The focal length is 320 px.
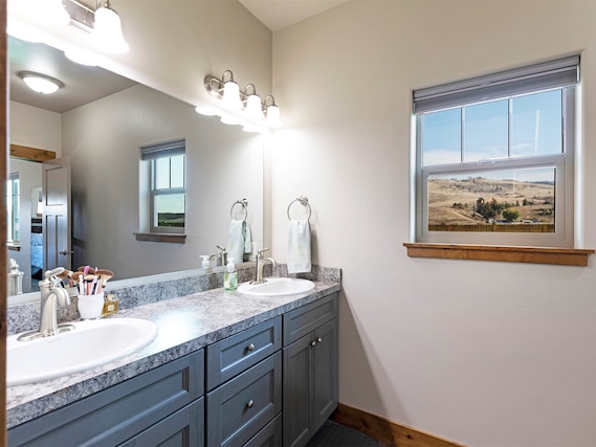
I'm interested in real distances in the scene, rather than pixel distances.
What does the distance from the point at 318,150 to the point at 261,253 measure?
2.58 ft

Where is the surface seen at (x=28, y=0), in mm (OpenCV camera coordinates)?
(-914, -758, 1121)

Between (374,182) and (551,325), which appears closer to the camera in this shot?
(551,325)

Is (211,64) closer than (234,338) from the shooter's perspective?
No

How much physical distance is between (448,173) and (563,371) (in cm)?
109

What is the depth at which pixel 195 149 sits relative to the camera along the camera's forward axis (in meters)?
1.86

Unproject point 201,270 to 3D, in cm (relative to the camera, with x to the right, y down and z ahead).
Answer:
(-55, 27, 186)

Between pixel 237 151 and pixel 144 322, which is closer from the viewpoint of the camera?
pixel 144 322

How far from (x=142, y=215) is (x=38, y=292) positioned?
0.54m

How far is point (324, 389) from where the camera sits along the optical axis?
189 centimetres

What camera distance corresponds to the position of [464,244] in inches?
67.2

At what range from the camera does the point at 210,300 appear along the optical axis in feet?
5.32

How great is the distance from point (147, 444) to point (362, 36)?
2.23 metres

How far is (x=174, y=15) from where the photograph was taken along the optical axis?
1638mm

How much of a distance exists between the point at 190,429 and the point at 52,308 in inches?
24.2

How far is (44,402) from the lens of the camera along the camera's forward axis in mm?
745

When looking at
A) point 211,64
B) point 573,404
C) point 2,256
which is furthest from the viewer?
point 211,64

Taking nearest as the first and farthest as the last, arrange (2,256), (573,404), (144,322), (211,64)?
(2,256)
(144,322)
(573,404)
(211,64)

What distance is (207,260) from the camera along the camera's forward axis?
1.90 meters

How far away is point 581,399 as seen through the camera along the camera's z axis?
1424 millimetres

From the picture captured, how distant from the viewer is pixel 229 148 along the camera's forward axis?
2082mm

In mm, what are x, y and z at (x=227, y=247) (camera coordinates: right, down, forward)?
(-442, 152, 2059)

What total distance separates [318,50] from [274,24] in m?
0.41
